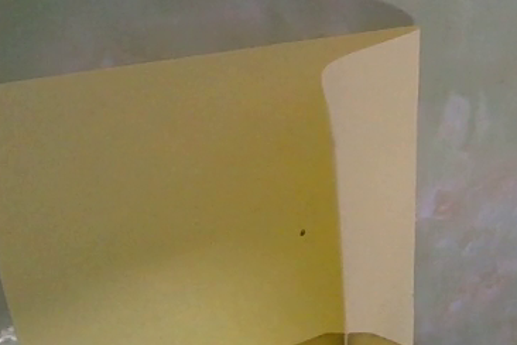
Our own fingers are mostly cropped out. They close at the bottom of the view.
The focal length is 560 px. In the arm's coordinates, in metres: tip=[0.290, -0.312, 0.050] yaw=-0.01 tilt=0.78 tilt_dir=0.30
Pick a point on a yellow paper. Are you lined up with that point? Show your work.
Yellow paper: at (165, 204)
Where the gripper would land, going straight down: (240, 259)
Gap right in the picture ≈ -0.015 m
Gap up in the picture ≈ 0.017 m
Picture right, in the arm's axes = (cos(yaw), sin(yaw)) = (cos(-0.01), sin(-0.01)) = (1.000, -0.010)
Picture up, in the arm's axes = (-sin(yaw), cos(yaw)) = (0.010, 1.000)
Move = gap right × picture right + gap up × picture up = -0.015 × (1.000, -0.010) + 0.017 × (0.010, 1.000) = (-0.015, 0.017) m
New position = tip + move = (0.290, -0.312) + (-0.015, 0.017) = (0.275, -0.295) m
Distance to move = √((-0.015)² + 0.017²) = 0.023 m
Lined up (within 0.02 m)? 0.023 ≥ 0.02, so no
